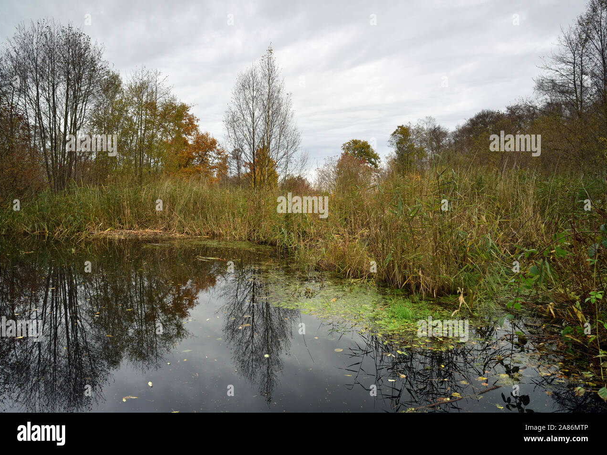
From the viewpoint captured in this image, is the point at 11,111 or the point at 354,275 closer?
the point at 354,275

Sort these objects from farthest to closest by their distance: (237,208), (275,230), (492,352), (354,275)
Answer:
1. (237,208)
2. (275,230)
3. (354,275)
4. (492,352)

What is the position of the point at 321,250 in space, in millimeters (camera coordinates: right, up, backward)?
(294, -384, -5356)

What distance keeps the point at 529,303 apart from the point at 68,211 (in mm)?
10127

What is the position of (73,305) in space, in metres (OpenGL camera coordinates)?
(-2.34, -0.80, -3.29)

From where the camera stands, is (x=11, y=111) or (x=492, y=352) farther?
(x=11, y=111)

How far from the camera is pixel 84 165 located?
531 inches

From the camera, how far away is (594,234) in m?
2.40

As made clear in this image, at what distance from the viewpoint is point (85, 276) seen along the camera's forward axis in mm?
4468

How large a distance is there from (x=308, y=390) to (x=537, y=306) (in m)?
2.42

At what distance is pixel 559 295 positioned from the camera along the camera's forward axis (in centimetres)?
272

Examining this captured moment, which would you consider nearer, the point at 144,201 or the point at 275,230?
the point at 275,230

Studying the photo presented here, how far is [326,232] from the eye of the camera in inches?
233

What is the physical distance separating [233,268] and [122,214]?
5.96 metres

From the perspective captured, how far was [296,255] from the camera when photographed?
5.78 meters

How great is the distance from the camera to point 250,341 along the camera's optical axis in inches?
103

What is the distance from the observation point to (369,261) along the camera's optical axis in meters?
4.39

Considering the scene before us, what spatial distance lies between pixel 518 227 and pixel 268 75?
501 inches

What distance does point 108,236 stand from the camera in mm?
8438

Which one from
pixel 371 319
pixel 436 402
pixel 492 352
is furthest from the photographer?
pixel 371 319

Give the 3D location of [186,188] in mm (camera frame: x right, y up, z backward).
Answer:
(-3524, 1185, -9771)

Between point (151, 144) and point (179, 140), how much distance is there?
586cm

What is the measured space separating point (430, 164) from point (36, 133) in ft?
45.9
